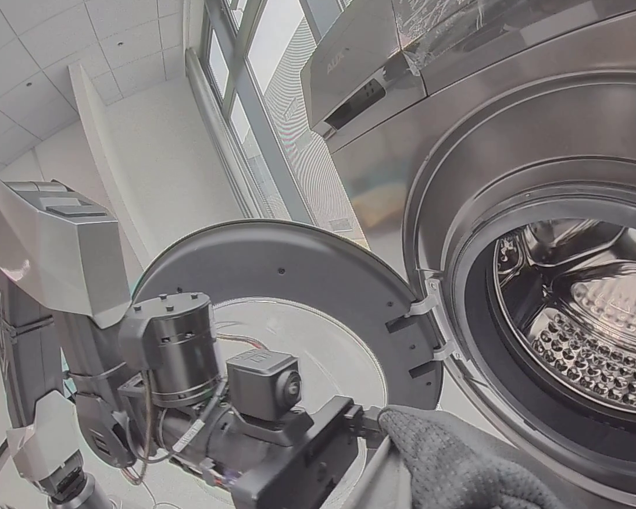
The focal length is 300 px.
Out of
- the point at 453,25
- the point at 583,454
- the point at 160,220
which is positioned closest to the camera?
the point at 453,25

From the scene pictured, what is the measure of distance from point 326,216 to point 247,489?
235.3 centimetres

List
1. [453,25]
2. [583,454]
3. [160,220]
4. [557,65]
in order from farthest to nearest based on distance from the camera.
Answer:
[160,220] → [583,454] → [453,25] → [557,65]

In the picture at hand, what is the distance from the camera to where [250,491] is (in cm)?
11.4

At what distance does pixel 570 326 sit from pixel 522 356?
0.216 m

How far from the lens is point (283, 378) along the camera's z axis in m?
0.157

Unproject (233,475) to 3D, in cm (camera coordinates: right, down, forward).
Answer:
(-5.5, 12.2, 15.1)

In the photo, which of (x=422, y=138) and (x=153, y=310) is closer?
(x=153, y=310)

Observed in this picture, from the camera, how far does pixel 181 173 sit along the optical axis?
138.33 inches

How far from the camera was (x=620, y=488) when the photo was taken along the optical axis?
165 millimetres

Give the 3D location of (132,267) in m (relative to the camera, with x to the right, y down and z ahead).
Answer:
(-2.030, 0.120, 3.212)

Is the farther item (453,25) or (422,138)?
(422,138)

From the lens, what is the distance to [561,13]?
0.312 feet

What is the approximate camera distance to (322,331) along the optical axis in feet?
1.148

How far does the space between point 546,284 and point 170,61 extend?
4.299m

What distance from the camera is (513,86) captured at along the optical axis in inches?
5.69

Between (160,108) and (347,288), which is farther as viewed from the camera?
(160,108)

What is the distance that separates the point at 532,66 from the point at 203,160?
3.937 metres

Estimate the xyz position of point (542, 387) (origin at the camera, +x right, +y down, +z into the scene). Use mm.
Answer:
(285, 179, 299)

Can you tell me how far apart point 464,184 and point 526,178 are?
0.059 meters

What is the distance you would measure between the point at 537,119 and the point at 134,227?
10.740ft

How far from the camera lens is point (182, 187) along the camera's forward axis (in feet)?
11.509

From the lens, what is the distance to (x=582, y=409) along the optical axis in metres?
0.250
